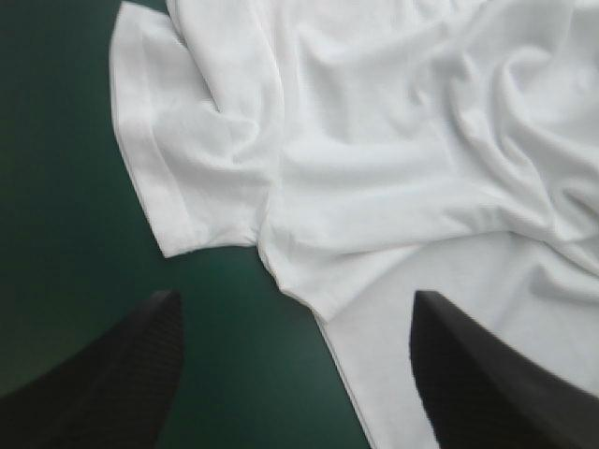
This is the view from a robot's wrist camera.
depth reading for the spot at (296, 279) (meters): 0.306
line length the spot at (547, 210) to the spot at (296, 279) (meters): 0.188
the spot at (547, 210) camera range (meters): 0.335
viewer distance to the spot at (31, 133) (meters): 0.301
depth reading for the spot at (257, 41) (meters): 0.326
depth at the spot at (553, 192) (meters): 0.339
